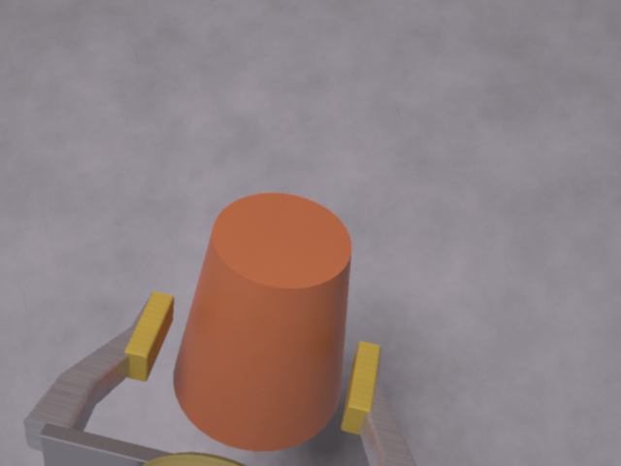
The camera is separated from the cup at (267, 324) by 30 cm.
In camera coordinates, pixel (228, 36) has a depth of 72 cm.
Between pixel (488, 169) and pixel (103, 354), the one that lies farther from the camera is pixel (488, 169).
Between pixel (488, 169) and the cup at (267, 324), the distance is 40 cm.
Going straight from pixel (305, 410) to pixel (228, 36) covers 47 cm.
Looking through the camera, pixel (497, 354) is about 58 cm away.
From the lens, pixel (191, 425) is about 56 cm away.
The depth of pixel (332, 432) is 56 cm.
